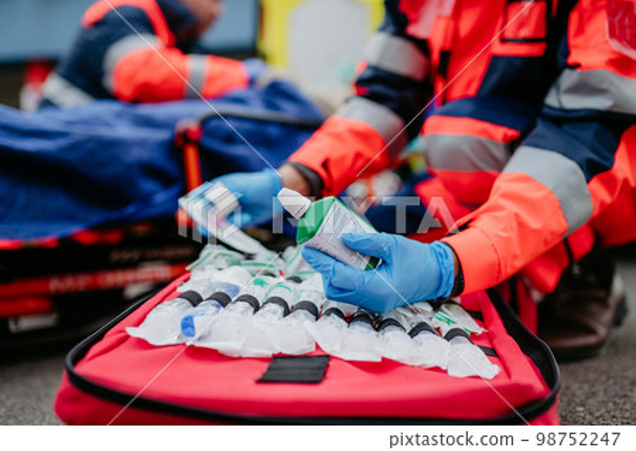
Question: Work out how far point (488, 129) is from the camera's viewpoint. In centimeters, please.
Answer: Roughly 89.3 cm

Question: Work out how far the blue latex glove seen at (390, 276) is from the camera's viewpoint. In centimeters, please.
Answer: Roughly 68.0 cm

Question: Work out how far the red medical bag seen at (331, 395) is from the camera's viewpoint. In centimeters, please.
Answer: Roughly 58.6 cm

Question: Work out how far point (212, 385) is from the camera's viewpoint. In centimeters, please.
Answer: Roughly 59.7 cm

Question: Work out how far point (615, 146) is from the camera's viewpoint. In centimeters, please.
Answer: Roughly 78.7 cm

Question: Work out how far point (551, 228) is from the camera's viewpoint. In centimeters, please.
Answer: Roughly 75.7 cm

